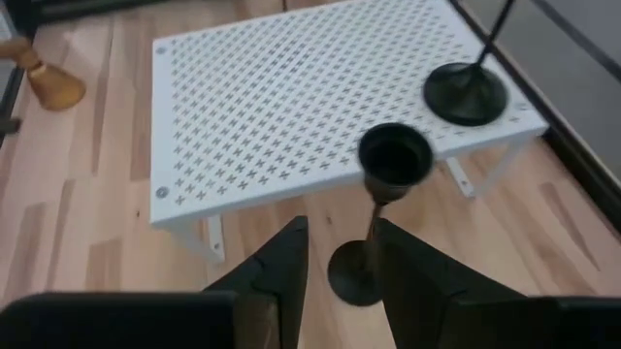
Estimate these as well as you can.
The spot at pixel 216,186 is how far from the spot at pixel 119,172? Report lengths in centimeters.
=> 25.4
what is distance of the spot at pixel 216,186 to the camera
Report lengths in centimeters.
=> 24.0
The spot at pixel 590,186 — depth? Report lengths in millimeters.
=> 365
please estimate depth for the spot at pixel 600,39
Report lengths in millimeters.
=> 1567
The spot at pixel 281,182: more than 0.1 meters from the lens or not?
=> Yes
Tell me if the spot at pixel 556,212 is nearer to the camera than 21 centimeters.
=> No
